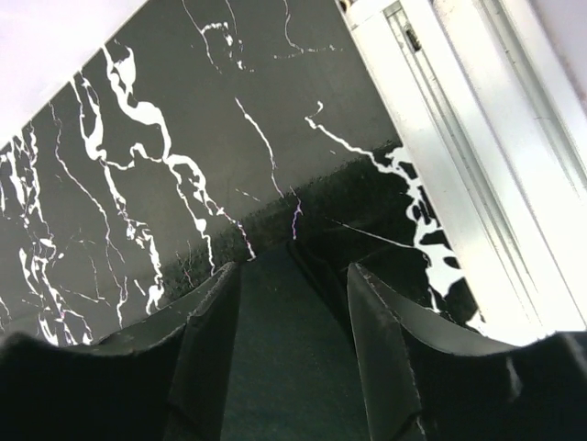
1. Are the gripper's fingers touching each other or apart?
Apart
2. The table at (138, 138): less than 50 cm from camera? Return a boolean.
true
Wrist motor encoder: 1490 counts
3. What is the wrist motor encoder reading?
1490 counts
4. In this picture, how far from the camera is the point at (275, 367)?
18.1 cm
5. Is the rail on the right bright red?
No, the rail is a pale silvery white.
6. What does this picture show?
Two black gripper fingers are over a piece of dark fabric on a black surface with white marbling, with a pale metal rail alongside.
